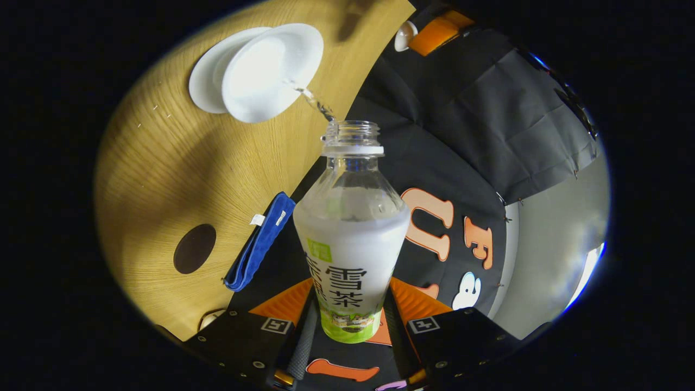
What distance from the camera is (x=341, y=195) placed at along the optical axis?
0.242ft

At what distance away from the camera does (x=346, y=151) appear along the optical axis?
0.240 feet

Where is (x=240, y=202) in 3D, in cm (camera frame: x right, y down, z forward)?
(-18.2, 0.4, 25.3)

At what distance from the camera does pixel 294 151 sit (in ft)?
1.186

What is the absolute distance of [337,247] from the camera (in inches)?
2.67

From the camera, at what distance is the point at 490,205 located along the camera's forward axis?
2.795 feet

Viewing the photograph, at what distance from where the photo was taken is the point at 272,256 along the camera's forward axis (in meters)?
0.441

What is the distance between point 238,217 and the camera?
0.267 meters

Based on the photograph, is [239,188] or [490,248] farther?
[490,248]

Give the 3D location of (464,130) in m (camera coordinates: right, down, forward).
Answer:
(0.568, -0.390, 0.646)

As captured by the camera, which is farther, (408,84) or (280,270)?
(408,84)

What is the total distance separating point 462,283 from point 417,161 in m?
0.677

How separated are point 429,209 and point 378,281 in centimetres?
63.6

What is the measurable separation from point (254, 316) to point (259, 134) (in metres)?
0.234

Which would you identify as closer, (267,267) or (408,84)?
(267,267)

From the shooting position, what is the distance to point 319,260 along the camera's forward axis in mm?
77

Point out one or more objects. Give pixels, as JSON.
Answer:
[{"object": "clear water bottle", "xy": [350, 228]}, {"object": "teacup", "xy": [271, 70]}, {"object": "coaster", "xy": [194, 248]}]

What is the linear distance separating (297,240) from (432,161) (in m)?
0.681
